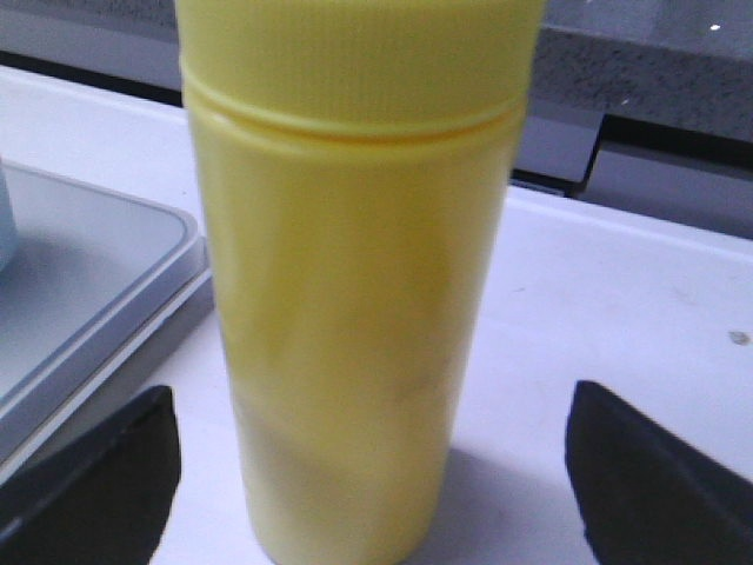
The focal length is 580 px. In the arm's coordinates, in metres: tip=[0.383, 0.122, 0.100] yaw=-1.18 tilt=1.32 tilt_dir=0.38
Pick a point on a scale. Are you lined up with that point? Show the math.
Scale: at (106, 264)
Where the gripper would land if it went straight down: below the picture
Error right in the picture: about -0.106 m
Error up in the picture: about 0.112 m
Picture right, in the arm's axes = (cos(yaw), sin(yaw)) = (cos(-1.18), sin(-1.18)) = (0.381, -0.925)
Picture up, in the arm's axes = (-sin(yaw), cos(yaw)) = (0.925, 0.381)
Move = error right * picture right + error up * picture up = -0.106 * (0.381, -0.925) + 0.112 * (0.925, 0.381) = (0.063, 0.141) m
Goal = tip + move = (0.383, 0.122) + (0.063, 0.141) = (0.446, 0.263) m
Length of the move = sqrt(0.063^2 + 0.141^2) = 0.154 m
Lined up (within 0.02 m)? 0.154 >= 0.02, so no
